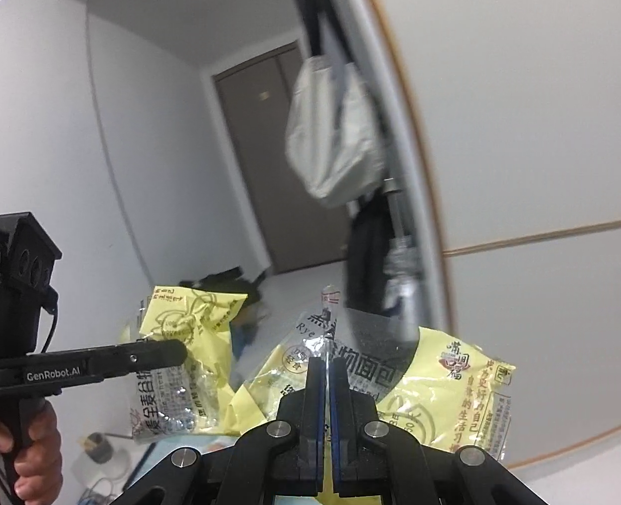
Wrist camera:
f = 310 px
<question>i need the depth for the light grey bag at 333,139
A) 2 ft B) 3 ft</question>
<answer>A</answer>
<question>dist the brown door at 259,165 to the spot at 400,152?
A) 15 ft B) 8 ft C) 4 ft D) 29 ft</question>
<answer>B</answer>
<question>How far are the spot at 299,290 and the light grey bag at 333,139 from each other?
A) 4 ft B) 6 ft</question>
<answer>B</answer>
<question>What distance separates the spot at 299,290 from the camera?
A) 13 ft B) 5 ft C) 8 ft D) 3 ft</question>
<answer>C</answer>
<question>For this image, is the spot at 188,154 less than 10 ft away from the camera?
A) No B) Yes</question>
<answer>B</answer>
